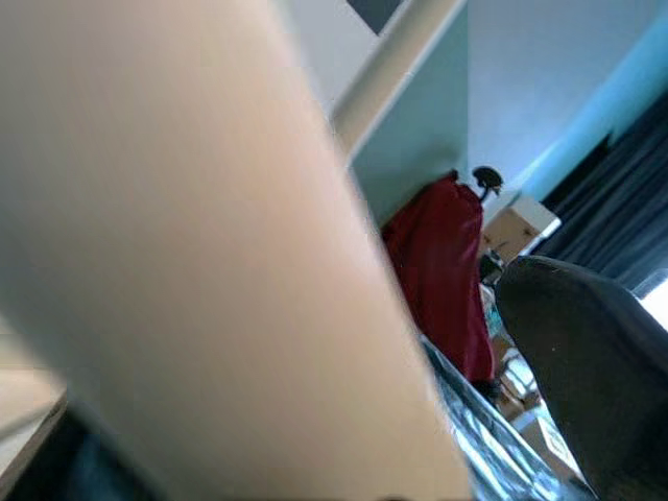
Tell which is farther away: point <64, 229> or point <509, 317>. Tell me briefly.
point <509, 317>
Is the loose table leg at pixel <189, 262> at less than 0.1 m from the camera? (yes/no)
Yes
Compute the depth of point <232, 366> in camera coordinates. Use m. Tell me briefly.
I'd estimate 0.076 m.
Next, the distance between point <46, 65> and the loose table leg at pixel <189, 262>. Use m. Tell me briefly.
Roughly 0.042 m in a straight line.
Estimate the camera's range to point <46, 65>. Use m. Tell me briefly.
I'd estimate 0.074 m.
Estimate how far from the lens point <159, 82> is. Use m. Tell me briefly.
The depth is 0.077 m.
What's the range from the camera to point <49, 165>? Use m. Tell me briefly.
Somewhere near 0.074 m.
